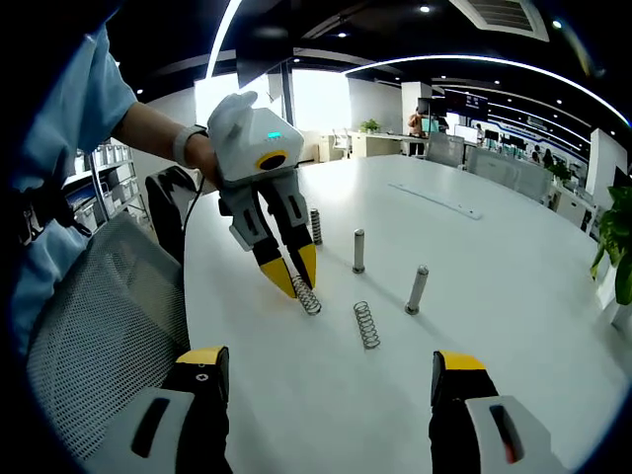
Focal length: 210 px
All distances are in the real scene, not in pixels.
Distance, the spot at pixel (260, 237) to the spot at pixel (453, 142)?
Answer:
The real-world distance between the spot at pixel (260, 237) and the spot at pixel (453, 142) is approximately 86.3in.
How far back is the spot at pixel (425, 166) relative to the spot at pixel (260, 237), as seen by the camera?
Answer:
The depth gap between the spot at pixel (260, 237) and the farther spot at pixel (425, 166) is 24.8in.
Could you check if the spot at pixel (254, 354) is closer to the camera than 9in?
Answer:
yes
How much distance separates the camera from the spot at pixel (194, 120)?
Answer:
The distance from the camera to the spot at pixel (194, 120) is 109.2in.
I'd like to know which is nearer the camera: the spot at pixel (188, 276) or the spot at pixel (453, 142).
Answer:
Between the spot at pixel (188, 276) and the spot at pixel (453, 142), the one more in the foreground is the spot at pixel (188, 276).
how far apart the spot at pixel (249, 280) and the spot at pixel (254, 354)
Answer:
From the spot at pixel (249, 280) to the spot at pixel (254, 354) it is 4.6in.
